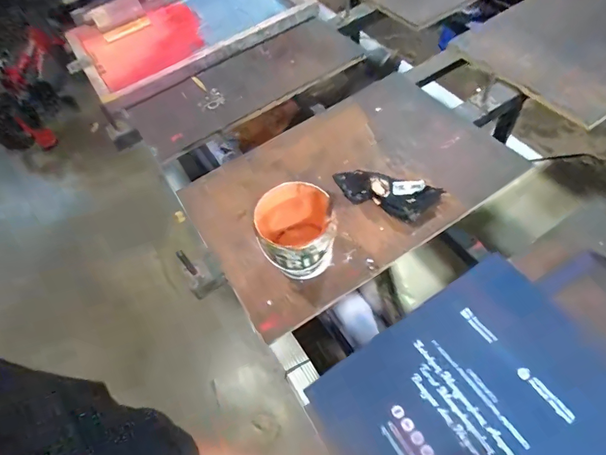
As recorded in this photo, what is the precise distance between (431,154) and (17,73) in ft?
8.137

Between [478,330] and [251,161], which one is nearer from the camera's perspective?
[478,330]

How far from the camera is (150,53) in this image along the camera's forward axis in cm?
113.7

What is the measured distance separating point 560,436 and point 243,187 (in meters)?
0.650

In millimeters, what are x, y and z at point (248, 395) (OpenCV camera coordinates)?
(-195, 606, 1402)

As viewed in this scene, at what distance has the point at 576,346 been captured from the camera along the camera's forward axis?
551mm

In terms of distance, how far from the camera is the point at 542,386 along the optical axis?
1.771ft

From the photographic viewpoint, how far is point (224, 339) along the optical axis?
1.450 meters

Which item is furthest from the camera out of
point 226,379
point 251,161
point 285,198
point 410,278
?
point 226,379

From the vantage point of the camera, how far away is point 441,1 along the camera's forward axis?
155.4cm

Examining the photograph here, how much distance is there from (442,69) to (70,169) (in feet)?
6.586

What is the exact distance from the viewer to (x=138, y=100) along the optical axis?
3.493 feet

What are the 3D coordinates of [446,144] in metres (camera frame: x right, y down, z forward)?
(0.304, -0.175, 0.827)

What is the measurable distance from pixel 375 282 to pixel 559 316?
0.718 meters

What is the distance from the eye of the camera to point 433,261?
47.76 inches

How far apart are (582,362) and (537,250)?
0.225m

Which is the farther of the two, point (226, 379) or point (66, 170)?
point (66, 170)

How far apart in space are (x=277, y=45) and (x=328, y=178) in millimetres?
581

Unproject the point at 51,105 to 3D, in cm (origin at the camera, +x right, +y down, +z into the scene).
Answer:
(-146.7, -71.2, 224.2)

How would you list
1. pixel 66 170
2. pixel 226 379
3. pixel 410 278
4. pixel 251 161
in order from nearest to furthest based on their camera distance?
pixel 251 161
pixel 410 278
pixel 226 379
pixel 66 170

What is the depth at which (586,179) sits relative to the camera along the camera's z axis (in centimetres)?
136.8

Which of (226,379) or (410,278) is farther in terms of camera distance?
(226,379)

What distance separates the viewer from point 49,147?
211.3 centimetres
